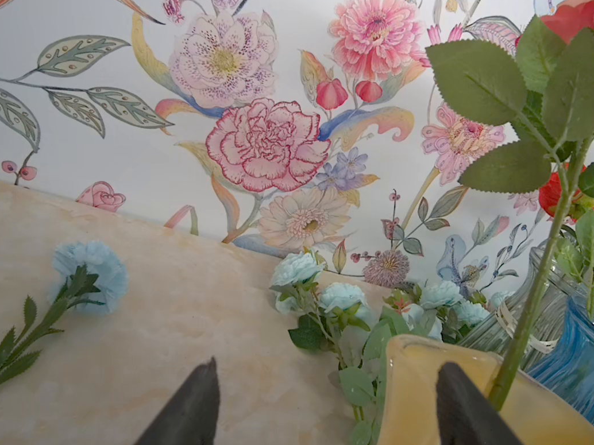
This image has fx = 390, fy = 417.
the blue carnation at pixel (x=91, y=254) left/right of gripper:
left
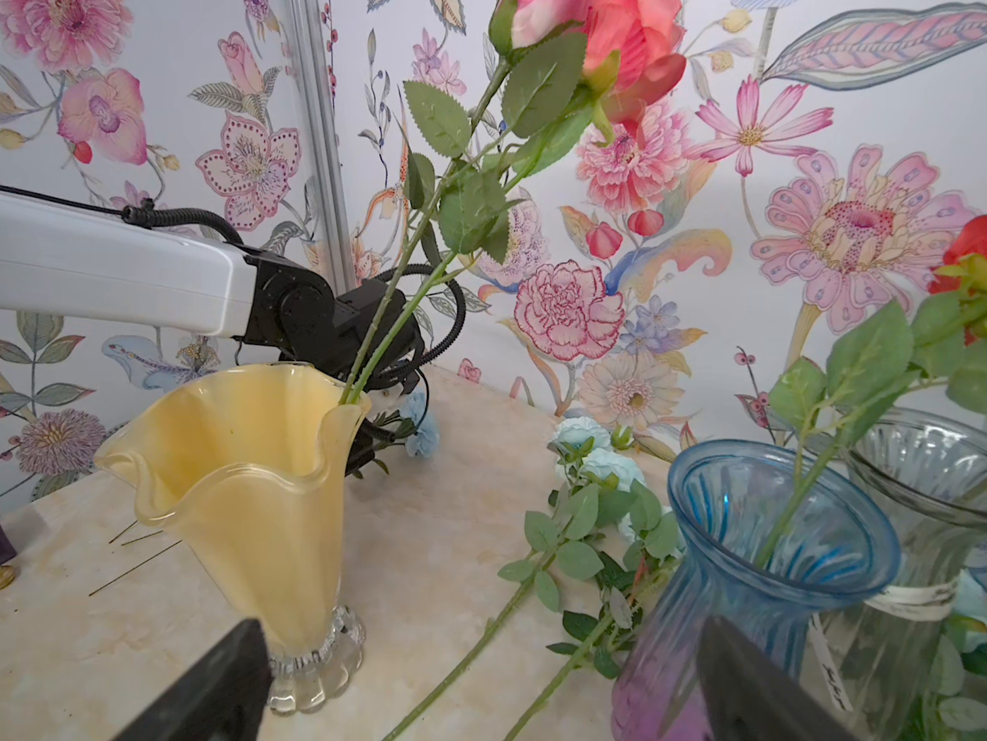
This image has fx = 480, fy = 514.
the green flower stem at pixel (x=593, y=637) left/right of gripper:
right
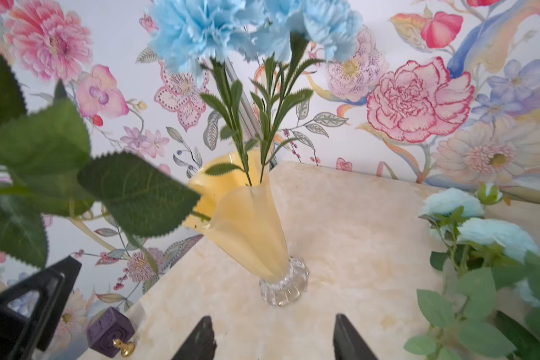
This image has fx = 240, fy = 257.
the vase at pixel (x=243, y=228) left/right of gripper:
left
